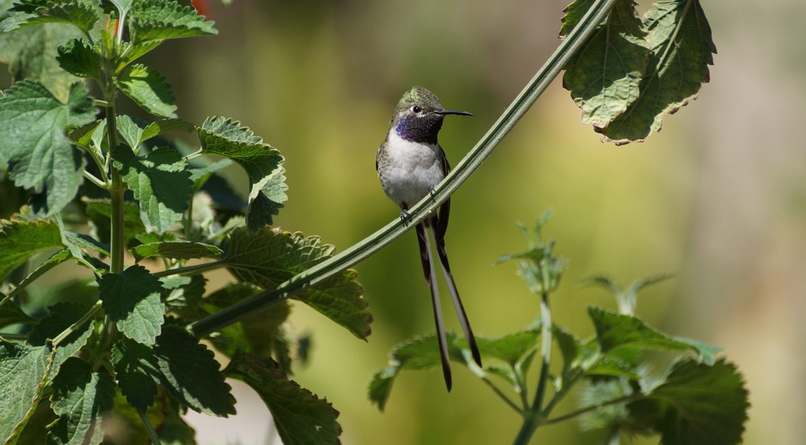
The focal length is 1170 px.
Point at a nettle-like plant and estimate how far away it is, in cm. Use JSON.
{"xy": [594, 366], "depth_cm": 47.4}
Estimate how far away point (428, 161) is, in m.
0.58
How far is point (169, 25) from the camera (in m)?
0.36
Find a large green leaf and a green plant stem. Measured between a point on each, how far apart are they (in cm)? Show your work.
Large green leaf: at (292, 260), depth ≈ 40.6 cm
Green plant stem: at (543, 378), depth ≈ 46.8 cm
Gap across the image ≈ 10.7 cm
Depth gap = 46.8 - 40.6 = 6.2 cm
Straight-line distance = √(gap across the image² + depth gap²) = √(10.7² + 6.2²) = 12.4 cm
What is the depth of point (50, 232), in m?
0.40
